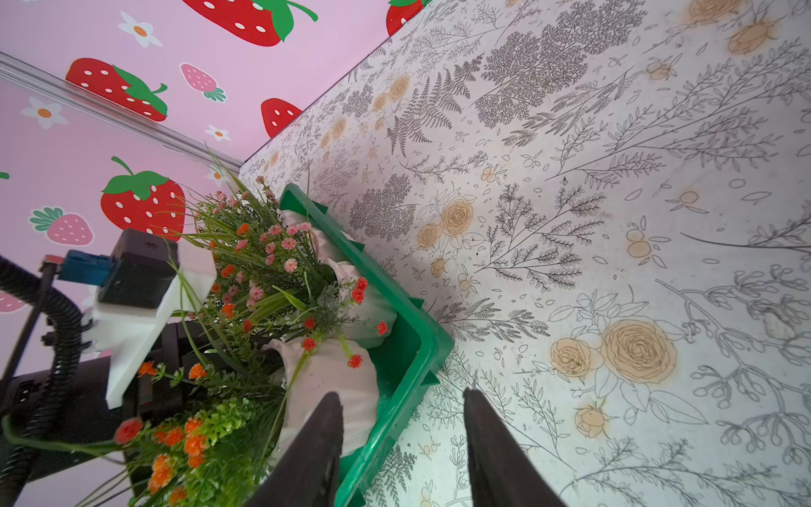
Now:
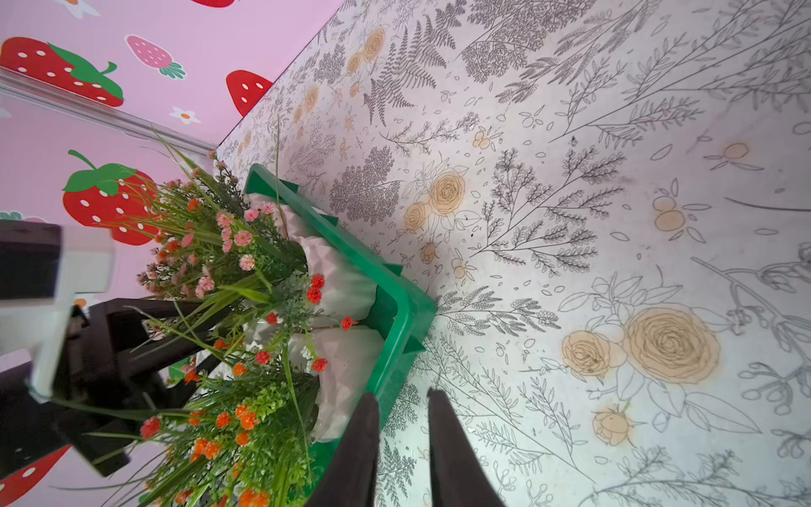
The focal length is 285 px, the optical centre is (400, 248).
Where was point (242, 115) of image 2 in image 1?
[271, 137]
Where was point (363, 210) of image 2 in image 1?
[380, 227]
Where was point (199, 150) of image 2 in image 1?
[226, 165]
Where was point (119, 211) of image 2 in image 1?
[148, 214]
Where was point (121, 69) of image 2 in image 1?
[171, 90]
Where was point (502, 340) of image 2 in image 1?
[499, 345]
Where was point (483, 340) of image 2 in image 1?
[483, 345]
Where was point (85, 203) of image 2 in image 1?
[119, 205]
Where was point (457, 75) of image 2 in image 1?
[470, 120]
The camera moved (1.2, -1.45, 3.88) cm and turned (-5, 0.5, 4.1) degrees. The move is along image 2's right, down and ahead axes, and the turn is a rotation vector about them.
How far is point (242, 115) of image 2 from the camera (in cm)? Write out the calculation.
Same point in image 1: (271, 137)
Lens distortion: small, but non-square pixels can throw off triangulation
Depth ≈ 72.7 cm
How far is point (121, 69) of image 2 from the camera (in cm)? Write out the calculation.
Same point in image 1: (171, 90)
Lens distortion: small, but non-square pixels can throw off triangulation
Depth ≈ 58.0 cm
